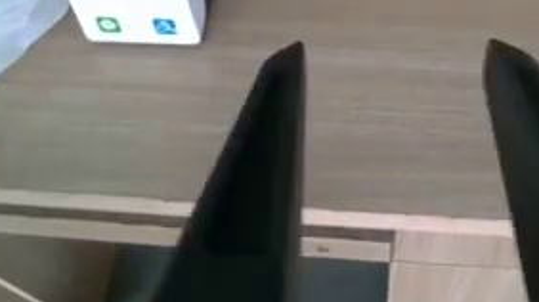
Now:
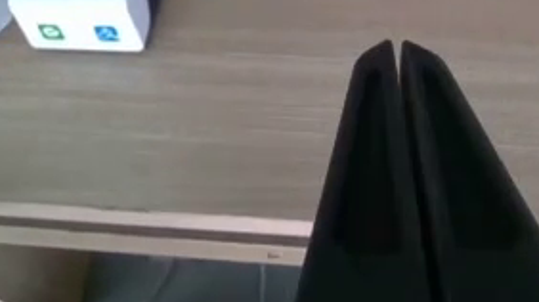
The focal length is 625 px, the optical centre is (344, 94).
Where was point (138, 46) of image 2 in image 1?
[195, 39]
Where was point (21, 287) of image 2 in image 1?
[50, 282]
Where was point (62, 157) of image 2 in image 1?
[122, 149]
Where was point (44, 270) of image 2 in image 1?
[72, 264]
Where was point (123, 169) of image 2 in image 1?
[184, 161]
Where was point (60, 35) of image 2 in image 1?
[117, 28]
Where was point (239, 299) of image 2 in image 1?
hidden
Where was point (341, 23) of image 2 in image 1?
[395, 17]
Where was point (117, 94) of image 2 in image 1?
[175, 87]
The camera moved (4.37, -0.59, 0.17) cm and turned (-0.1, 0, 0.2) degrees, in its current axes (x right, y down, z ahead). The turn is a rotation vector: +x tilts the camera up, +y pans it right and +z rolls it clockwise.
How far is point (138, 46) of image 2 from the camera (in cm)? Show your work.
Same point in image 1: (195, 39)
Lens distortion: small
Corrected for the turn = (195, 39) rotated by (0.1, 0, -0.2) degrees = (195, 38)
Disparity in x = 195 - 138 = 57 px
Pixels from centre = 195 - 344 = -149 px
Depth = (focal length * move right - pixels from centre * move ahead) / disparity = (625 * 4.37 - (-149) * 0.17) / 57 = (2731.25 - (-25.33)) / 57 = 2756.58 / 57 = 48.4 cm
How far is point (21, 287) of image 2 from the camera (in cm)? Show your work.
Same point in image 1: (50, 282)
Lens distortion: small
Corrected for the turn = (50, 282) rotated by (0.1, 0, -0.2) degrees = (51, 282)
Disparity in x = 51 - 21 = 30 px
Pixels from centre = 51 - 344 = -293 px
Depth = (focal length * move right - pixels from centre * move ahead) / disparity = (625 * 4.37 - (-293) * 0.17) / 30 = (2731.25 - (-49.81)) / 30 = 2781.06 / 30 = 92.7 cm
